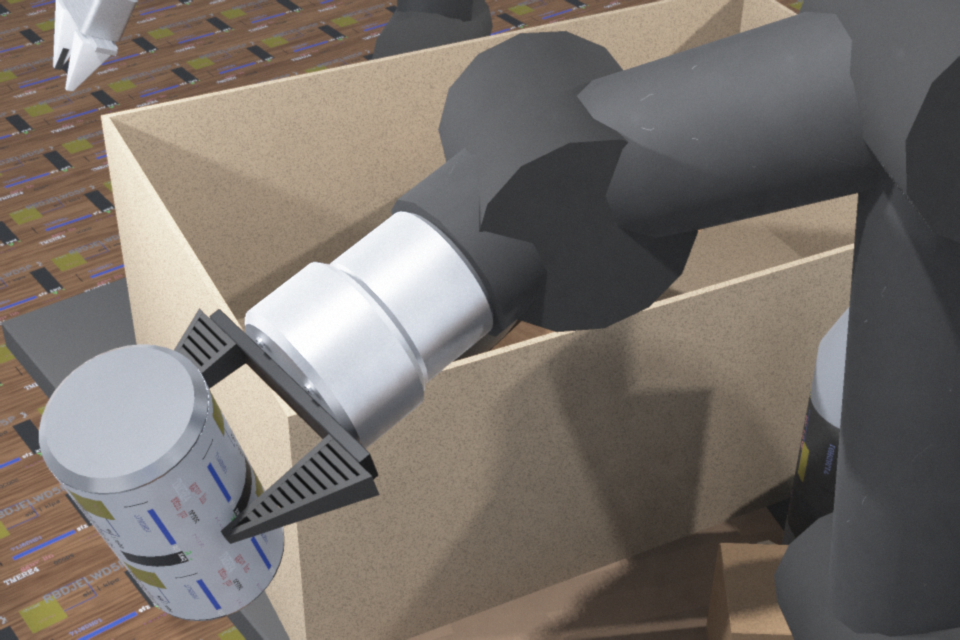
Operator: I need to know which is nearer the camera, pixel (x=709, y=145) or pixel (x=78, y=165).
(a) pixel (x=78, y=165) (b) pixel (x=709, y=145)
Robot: b
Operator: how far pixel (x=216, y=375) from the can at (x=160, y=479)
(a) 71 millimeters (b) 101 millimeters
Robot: b
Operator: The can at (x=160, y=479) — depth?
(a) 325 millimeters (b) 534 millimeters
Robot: b
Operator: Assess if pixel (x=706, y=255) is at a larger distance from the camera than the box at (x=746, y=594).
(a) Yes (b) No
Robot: a
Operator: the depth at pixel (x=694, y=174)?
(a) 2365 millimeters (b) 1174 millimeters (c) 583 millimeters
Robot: c
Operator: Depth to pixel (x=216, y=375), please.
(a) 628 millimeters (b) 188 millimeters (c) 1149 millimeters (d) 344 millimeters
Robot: a
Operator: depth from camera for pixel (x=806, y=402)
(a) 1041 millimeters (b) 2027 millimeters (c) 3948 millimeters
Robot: a
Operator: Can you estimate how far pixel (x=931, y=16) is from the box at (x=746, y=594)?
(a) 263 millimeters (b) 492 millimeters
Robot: b
